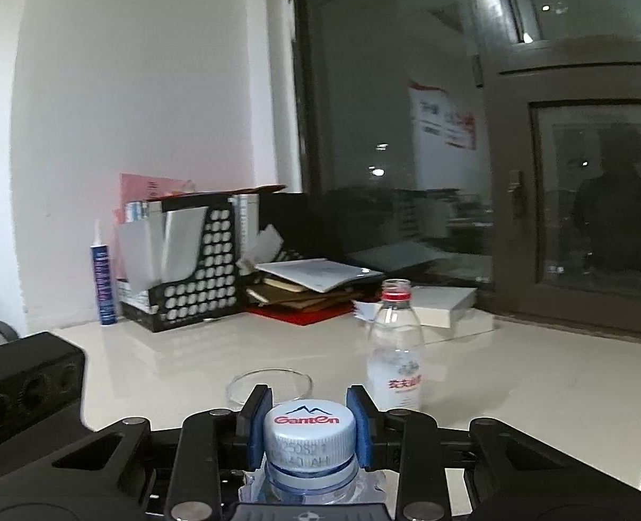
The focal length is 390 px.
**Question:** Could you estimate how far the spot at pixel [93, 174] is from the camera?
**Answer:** 94.7 cm

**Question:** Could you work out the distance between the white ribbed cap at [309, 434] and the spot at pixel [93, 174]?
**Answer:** 108.9 cm

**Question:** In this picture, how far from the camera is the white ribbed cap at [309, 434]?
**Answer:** 10.1 cm

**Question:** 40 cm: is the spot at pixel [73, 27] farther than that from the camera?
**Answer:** yes

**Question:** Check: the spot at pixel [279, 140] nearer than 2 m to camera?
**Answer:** yes

